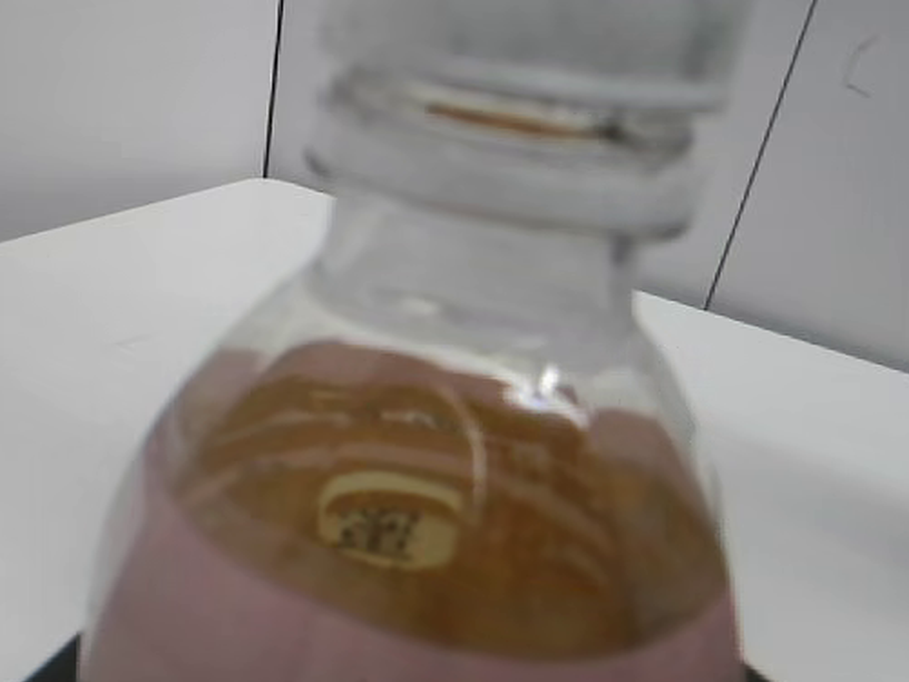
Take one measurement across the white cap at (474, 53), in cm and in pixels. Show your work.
Physical size ≈ 29.4 cm
Opposite edges: (334, 53), (733, 53)
Size in the image = 733 - 334 = 399 px
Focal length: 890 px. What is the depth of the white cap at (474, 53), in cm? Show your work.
Depth = focal length × physical size / size in the image = 890 × 29.4 / 399 = 65.6 cm
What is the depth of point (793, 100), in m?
0.578
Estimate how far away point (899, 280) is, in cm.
58.6
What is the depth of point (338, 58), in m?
0.712
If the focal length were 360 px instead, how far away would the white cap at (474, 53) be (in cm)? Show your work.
Depth = focal length × physical size / size in the image = 360 × 29.4 / 399 = 26.5 cm
